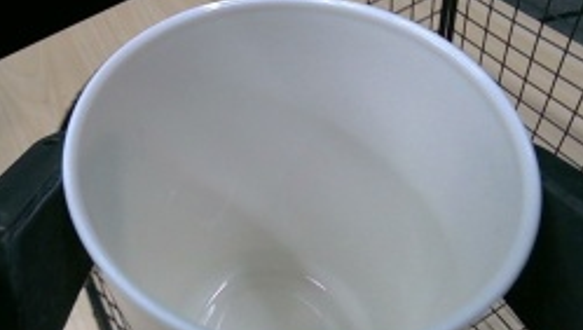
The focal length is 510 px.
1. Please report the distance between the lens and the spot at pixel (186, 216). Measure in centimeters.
Looks like 10.7cm.
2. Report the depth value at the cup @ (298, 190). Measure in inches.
The depth is 4.7in.
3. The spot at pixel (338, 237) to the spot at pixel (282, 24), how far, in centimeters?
Close to 5.6cm.
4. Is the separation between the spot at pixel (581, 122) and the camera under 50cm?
yes
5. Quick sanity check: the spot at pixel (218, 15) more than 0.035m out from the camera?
yes
